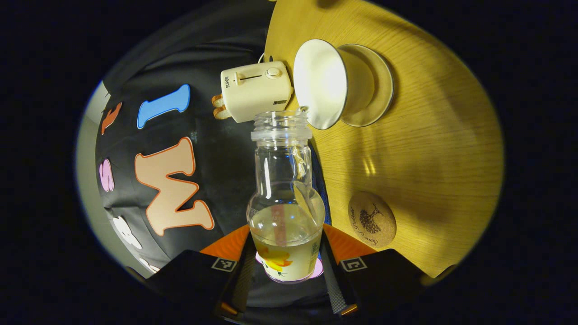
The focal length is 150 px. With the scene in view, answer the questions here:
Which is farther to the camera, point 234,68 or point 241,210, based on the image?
point 241,210

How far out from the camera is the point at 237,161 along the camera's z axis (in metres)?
0.51

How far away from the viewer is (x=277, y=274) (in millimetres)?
98

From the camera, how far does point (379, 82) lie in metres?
0.09

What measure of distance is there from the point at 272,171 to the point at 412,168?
0.362 feet

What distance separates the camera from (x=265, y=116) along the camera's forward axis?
0.258ft

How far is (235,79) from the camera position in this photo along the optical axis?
0.25 metres

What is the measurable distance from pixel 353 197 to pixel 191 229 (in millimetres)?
644

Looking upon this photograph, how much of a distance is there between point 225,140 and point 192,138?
140mm

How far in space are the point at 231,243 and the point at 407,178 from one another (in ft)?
0.52

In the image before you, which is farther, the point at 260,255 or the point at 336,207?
the point at 336,207

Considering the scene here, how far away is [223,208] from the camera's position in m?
0.50

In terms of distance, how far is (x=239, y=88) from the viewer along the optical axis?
27.1cm

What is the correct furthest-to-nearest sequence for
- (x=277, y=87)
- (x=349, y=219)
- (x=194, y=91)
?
(x=194, y=91) → (x=277, y=87) → (x=349, y=219)

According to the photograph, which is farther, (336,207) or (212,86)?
(212,86)

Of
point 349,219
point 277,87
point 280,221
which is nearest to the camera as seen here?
point 280,221

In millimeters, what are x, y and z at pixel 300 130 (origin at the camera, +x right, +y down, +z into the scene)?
(6, -23, 81)

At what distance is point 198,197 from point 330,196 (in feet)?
1.60

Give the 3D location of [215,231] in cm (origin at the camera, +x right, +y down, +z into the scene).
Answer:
(-31.6, 31.5, 48.9)

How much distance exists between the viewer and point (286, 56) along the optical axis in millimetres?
272

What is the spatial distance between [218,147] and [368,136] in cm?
49.3

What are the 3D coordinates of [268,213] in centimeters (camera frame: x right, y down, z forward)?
(-1.4, 3.5, 8.7)

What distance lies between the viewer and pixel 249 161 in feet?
1.70
